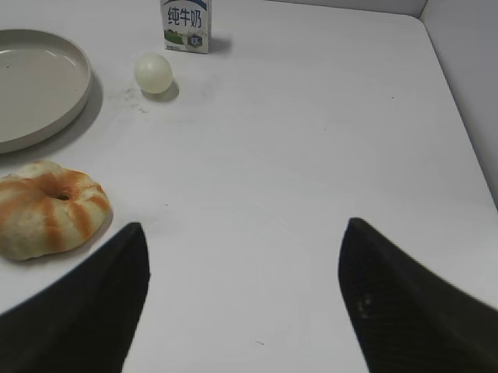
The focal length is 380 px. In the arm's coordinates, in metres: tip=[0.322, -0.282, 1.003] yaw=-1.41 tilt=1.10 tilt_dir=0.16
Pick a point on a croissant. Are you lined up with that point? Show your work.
Croissant: pixel (47, 207)
Spot straight below the gripper: below the picture
Error right in the picture ≈ -0.169 m
Error up in the picture ≈ 0.131 m
Picture right, in the arm's axes = (cos(yaw), sin(yaw)) = (cos(-1.41), sin(-1.41)) = (0.160, -0.987)
Picture up, in the arm's axes = (-sin(yaw), cos(yaw)) = (0.987, 0.160)
Move = error right * picture right + error up * picture up = -0.169 * (0.160, -0.987) + 0.131 * (0.987, 0.160) = (0.102, 0.188) m
New position = tip + move = (0.322, -0.282) + (0.102, 0.188) = (0.424, -0.094) m
Length of the move = sqrt(0.102^2 + 0.188^2) = 0.214 m
Lined up (within 0.02 m)? 0.214 >= 0.02, so no
